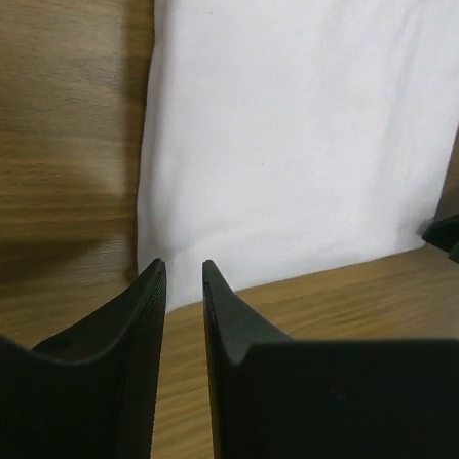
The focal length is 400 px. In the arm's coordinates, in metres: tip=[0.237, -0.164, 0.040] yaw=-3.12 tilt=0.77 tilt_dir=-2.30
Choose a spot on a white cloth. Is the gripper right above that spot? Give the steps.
White cloth: pixel (309, 84)
Where the gripper would land: (151, 246)
Gap right in the image ≈ 0.080 m
Gap up in the image ≈ 0.063 m
Image right, in the arm's axes = (cos(yaw), sin(yaw)) = (cos(-3.12), sin(-3.12)) = (-1.000, -0.022)
Image up, in the arm's axes = (-sin(yaw), cos(yaw)) = (0.022, -1.000)
Move = gap right × image right + gap up × image up = 0.080 × (-1.000, -0.022) + 0.063 × (0.022, -1.000) = (-0.079, -0.065) m
New position = tip + move = (0.237, -0.164) + (-0.079, -0.065) = (0.158, -0.229) m
Distance to move = √((-0.079)² + (-0.065)²) = 0.102 m
Lined up (within 0.02 m)? 0.102 ≥ 0.02, so no
